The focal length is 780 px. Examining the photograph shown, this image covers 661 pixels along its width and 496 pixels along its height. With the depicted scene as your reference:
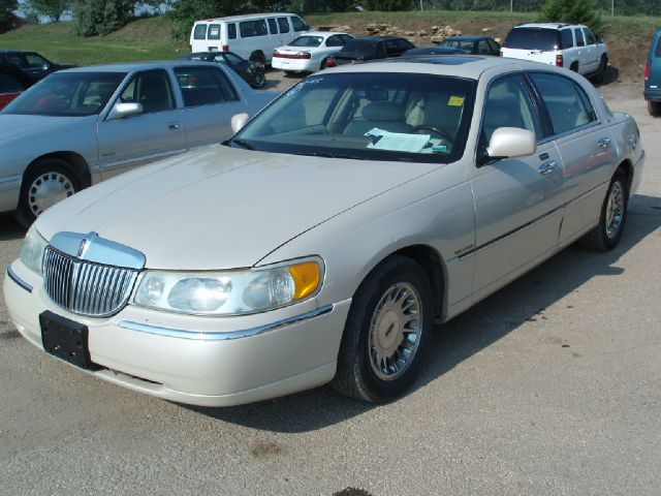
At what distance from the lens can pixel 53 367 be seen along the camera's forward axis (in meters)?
4.31

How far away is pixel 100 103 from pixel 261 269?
5.40m

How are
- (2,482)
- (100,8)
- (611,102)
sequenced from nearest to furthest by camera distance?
(2,482), (611,102), (100,8)

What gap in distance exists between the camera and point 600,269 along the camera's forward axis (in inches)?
239

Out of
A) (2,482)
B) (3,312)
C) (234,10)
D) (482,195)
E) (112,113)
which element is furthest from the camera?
(234,10)

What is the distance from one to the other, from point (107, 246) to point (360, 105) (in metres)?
2.03

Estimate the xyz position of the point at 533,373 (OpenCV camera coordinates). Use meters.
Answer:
(1.10, 0.68, 4.23)

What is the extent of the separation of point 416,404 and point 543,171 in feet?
6.12

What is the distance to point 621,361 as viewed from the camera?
4406 mm

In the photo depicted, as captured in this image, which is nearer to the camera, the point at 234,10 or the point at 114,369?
the point at 114,369

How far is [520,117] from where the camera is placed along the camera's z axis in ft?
16.4

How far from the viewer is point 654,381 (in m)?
4.13

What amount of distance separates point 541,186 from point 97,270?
2.79 metres

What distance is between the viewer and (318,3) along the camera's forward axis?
45531mm

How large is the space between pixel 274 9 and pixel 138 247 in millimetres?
41085

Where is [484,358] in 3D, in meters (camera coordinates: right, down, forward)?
(0.88, 0.62, 4.43)

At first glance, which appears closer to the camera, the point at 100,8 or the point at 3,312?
the point at 3,312

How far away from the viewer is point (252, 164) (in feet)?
14.5

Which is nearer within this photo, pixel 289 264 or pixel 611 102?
pixel 289 264

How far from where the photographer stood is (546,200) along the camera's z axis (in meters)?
4.94

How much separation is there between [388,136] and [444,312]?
109 cm

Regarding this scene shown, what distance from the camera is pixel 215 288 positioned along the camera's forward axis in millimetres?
3223

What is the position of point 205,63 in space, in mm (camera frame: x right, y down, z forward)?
(-1463, -2149, 9086)
